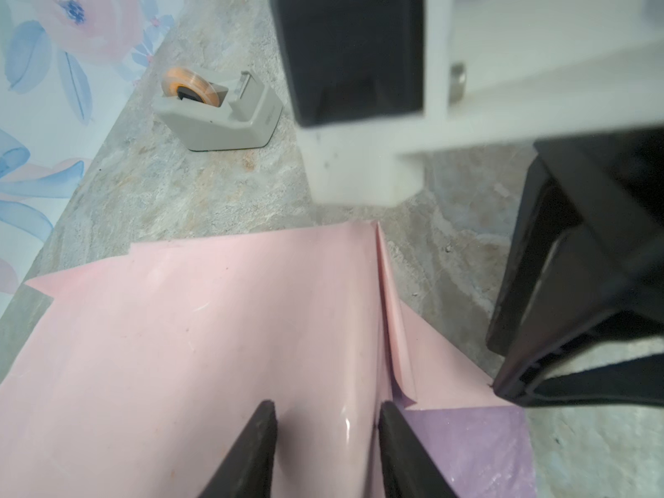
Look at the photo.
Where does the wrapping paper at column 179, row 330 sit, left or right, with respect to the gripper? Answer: left
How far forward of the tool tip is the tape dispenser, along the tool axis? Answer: 21.7 centimeters
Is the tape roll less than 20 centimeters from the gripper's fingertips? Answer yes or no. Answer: no
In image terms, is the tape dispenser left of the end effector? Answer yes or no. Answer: yes
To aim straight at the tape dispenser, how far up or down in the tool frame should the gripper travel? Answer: up: 8.2 centimeters
